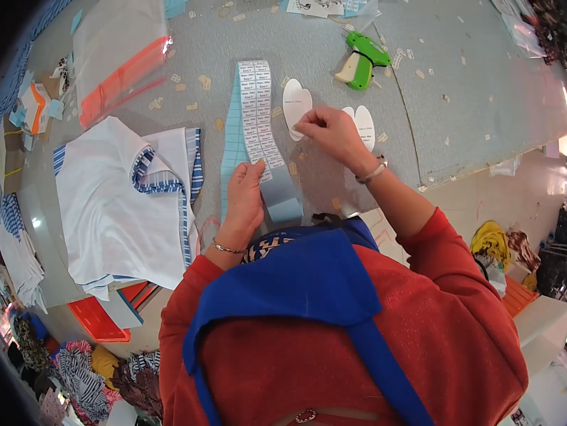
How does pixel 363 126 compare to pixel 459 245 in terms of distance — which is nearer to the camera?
pixel 459 245

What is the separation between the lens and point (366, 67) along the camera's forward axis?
0.329 metres

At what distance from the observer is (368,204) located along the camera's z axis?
43.7cm

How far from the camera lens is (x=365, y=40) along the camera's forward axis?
0.307 m

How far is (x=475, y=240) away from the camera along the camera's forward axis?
1.252 m

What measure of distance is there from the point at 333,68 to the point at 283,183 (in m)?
0.250

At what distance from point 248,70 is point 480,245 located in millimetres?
2019

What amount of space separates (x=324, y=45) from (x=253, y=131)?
0.757 feet

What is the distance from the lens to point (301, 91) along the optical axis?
36.7 centimetres

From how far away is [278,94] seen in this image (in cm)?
37.2

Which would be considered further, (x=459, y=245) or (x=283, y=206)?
(x=283, y=206)

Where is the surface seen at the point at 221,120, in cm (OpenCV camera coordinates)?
(-12.4, -17.9, 38.7)

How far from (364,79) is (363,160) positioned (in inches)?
7.50

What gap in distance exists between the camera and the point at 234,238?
314 millimetres

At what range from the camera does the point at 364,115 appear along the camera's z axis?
0.379 meters

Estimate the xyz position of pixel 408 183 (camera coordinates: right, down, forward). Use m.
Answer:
(0.272, -0.066, 0.422)

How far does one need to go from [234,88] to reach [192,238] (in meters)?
0.323

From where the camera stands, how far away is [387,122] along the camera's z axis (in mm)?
382

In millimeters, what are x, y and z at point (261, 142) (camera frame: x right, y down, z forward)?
(-41, -129, 389)

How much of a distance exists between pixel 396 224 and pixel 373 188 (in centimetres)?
7.5
